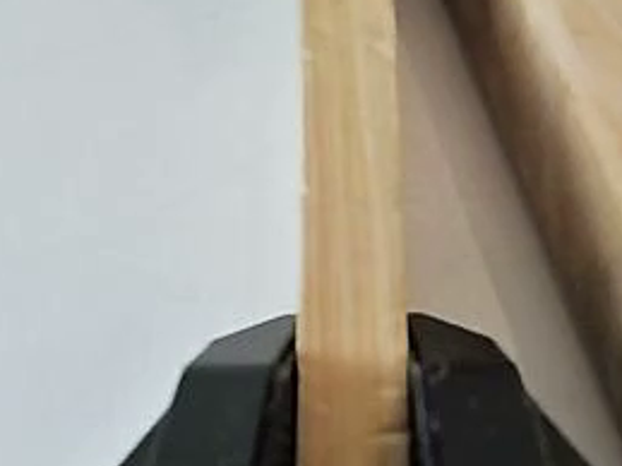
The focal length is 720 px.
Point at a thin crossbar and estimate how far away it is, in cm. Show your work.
Pixel: (344, 94)
Endpoints: (303, 155), (399, 154)
Span in the image = sqrt((399 - 303)^2 + (155 - 154)^2) = 96 px
Real span ≈ 1.1 cm
Depth = focal length * real span / span in the image = 720 * 1.1 / 96 = 8.3 cm
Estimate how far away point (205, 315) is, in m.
0.099
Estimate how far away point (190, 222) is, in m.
0.103
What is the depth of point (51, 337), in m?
0.098
